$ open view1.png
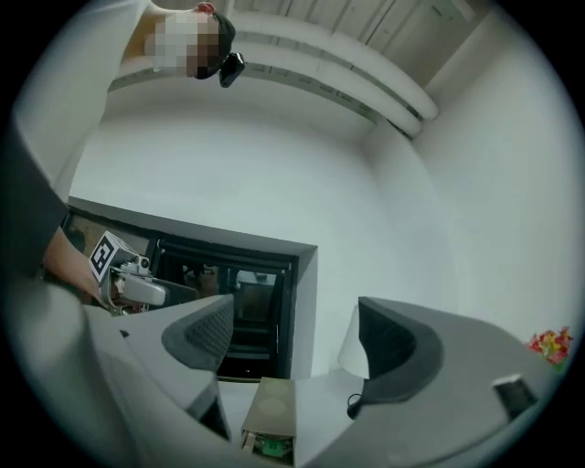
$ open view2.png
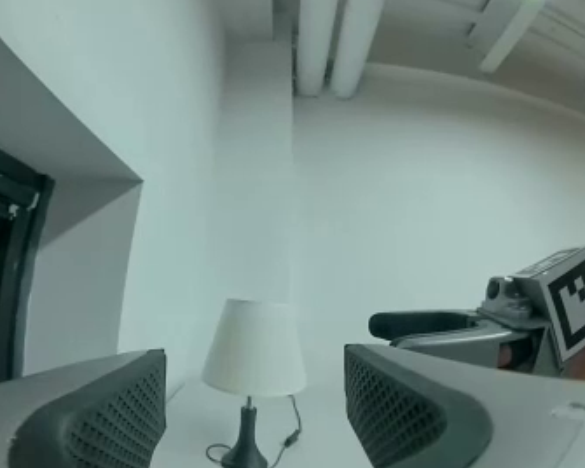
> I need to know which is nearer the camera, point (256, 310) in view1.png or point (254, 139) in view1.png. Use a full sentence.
Of point (256, 310) in view1.png and point (254, 139) in view1.png, the lower depth value goes to point (254, 139) in view1.png.
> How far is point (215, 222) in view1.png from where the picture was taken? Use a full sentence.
Measured from the camera, point (215, 222) in view1.png is 21.5 in away.
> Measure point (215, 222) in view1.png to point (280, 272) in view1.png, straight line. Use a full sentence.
A straight line from point (215, 222) in view1.png to point (280, 272) in view1.png would be 19.5 in long.
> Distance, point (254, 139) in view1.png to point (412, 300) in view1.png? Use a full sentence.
The vector from point (254, 139) in view1.png to point (412, 300) in view1.png has a length of 57.0 in.
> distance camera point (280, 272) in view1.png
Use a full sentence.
The camera's distance to point (280, 272) in view1.png comes out to 33.3 in.
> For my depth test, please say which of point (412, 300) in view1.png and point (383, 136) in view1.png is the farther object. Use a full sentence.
Looking at point (412, 300) in view1.png and point (383, 136) in view1.png, the one further back is point (383, 136) in view1.png.
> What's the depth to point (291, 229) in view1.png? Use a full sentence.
Seen from the camera, point (291, 229) in view1.png lies at a depth of 25.4 in.
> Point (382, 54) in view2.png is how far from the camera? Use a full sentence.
The camera's distance to point (382, 54) in view2.png comes out to 59.9 in.
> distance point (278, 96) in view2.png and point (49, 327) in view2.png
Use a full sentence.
The estimated distance from point (49, 327) in view2.png to point (278, 96) in view2.png is 54.8 in.
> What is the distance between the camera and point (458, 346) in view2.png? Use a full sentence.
The range from the camera to point (458, 346) in view2.png is 6.6 in.
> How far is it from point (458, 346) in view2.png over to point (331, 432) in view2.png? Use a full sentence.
Going straight from point (458, 346) in view2.png to point (331, 432) in view2.png covers 26.3 in.
